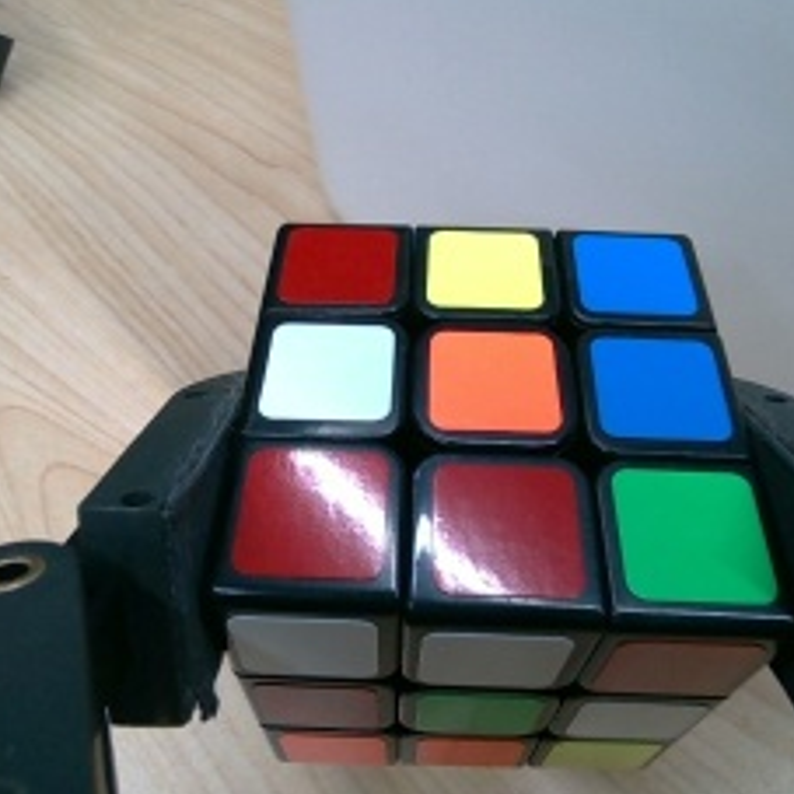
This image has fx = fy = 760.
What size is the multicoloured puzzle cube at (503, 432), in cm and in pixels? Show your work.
True size ≈ 7.5 cm
Endpoints: (499, 762), (506, 231)
Apparent size = √((506 - 499)² + (762 - 231)²) = 531 px
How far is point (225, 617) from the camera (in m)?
0.076
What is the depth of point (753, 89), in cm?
11.2
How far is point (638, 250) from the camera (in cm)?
10.3
